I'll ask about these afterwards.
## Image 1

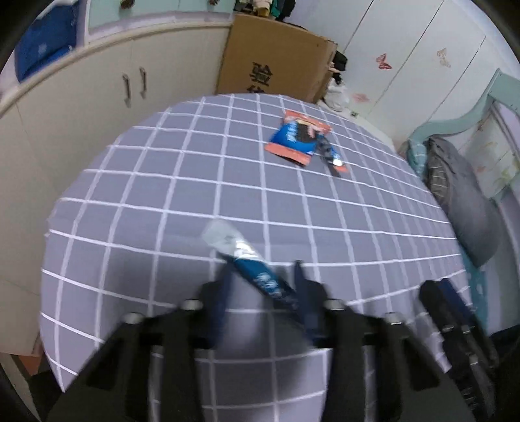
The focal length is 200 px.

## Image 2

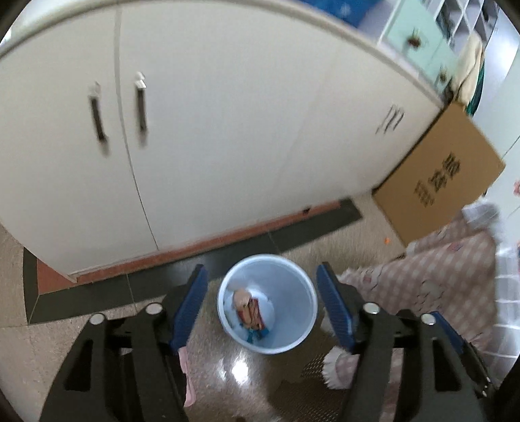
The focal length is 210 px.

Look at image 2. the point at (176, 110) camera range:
291mm
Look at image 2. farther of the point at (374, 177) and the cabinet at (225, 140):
the point at (374, 177)
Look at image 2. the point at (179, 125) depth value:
321mm
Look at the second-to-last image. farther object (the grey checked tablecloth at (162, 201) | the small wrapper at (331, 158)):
the small wrapper
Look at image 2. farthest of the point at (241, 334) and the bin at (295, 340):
the point at (241, 334)
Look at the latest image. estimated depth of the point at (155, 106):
266mm
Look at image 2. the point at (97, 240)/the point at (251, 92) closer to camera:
the point at (251, 92)
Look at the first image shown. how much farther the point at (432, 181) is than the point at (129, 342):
764mm
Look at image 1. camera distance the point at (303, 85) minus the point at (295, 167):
525mm
